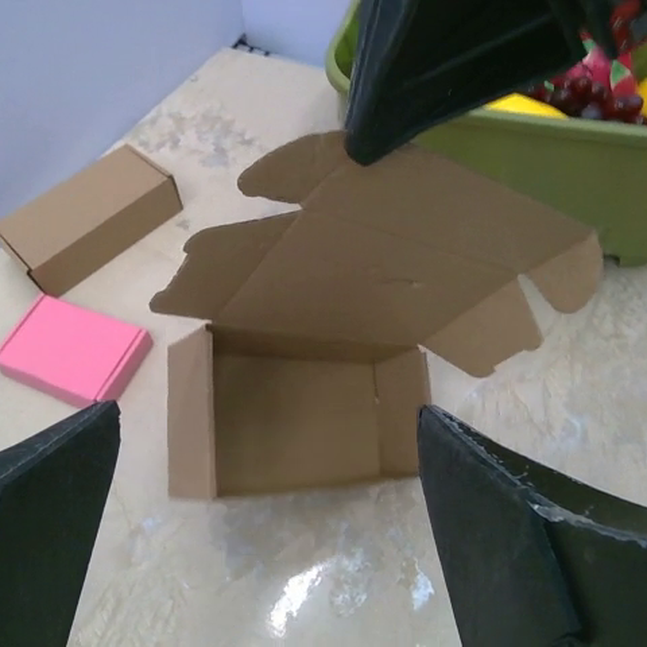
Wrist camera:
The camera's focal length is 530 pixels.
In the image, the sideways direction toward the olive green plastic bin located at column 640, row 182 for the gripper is right.
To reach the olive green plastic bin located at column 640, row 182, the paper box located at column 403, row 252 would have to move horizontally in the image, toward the right.
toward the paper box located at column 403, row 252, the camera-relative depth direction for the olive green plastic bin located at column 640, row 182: closer
